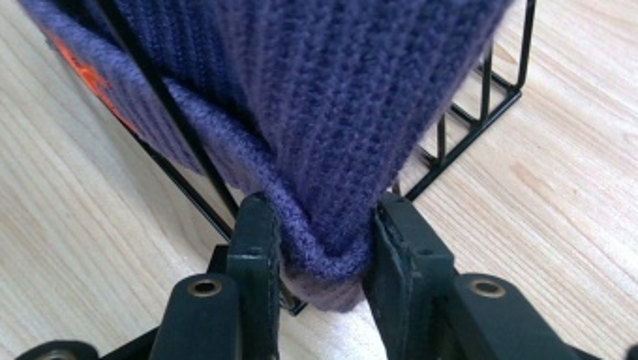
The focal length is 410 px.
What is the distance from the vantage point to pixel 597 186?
7.91 inches

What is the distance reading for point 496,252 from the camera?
0.602 ft

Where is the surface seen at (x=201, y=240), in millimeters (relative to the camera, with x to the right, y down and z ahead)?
(-51, 27, 175)

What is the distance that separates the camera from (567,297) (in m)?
0.178

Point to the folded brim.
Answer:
(314, 75)

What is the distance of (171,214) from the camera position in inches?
7.03

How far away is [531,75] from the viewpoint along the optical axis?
8.91 inches

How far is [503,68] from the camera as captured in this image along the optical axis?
0.227 metres

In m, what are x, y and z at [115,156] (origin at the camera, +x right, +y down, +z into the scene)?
(-0.097, -0.011, 0.188)

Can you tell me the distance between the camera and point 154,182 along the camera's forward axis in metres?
0.184

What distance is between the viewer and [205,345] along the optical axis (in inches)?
2.01

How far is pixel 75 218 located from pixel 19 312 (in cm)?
4.4

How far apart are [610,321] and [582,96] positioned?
11.4cm

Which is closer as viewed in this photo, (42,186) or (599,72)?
(42,186)

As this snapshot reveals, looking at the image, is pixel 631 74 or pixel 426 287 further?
pixel 631 74

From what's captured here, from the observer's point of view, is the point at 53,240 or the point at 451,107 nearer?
the point at 53,240

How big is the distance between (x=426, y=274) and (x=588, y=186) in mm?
171

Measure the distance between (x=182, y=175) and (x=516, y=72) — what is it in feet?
0.593
